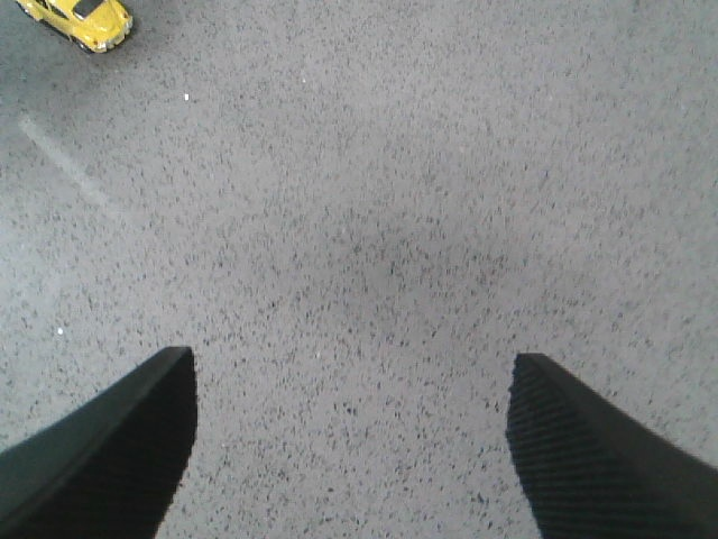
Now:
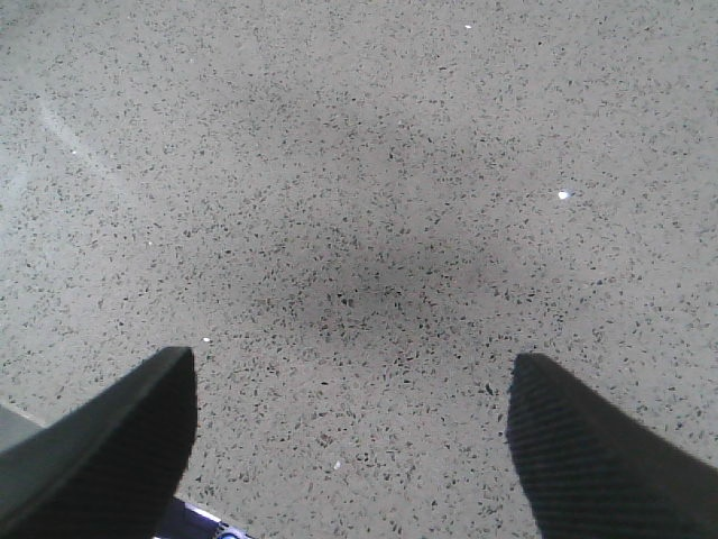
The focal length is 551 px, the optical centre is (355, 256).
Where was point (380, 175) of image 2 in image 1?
[382, 289]
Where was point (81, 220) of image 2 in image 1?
[109, 328]
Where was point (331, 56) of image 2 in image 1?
[338, 174]
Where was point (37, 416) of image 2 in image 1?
hidden
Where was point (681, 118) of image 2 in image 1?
[652, 241]
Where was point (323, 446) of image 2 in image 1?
out of view
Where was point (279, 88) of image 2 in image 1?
[291, 203]
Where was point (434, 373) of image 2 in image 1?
[430, 483]
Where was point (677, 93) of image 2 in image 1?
[648, 217]
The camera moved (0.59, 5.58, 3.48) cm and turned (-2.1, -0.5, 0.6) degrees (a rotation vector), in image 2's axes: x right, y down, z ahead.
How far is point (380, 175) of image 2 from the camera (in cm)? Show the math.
In image 1: (382, 289)
Lens distortion: small
Without the rotation = (382, 289) rotated by (2.1, 0.5, -0.6) degrees = (387, 268)
Disparity in y = 268 - 175 = 93 px
Pixels from centre = 268 - 256 = 12 px
Depth = (focal length * move down - pixels from centre * move ahead) / disparity = (551 * 5.58 - 12 * 3.48) / 93 = (3074.58 - 41.76) / 93 = 3032.82 / 93 = 32.6 cm
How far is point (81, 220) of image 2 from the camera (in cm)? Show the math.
In image 1: (109, 328)
Lens distortion: small
Without the rotation = (109, 328) rotated by (2.1, 0.5, -0.6) degrees = (116, 310)
Disparity in y = 310 - 220 = 90 px
Pixels from centre = 310 - 256 = 54 px
Depth = (focal length * move down - pixels from centre * move ahead) / disparity = (551 * 5.58 - 54 * 3.48) / 90 = (3074.58 - 187.92) / 90 = 2886.66 / 90 = 32.1 cm
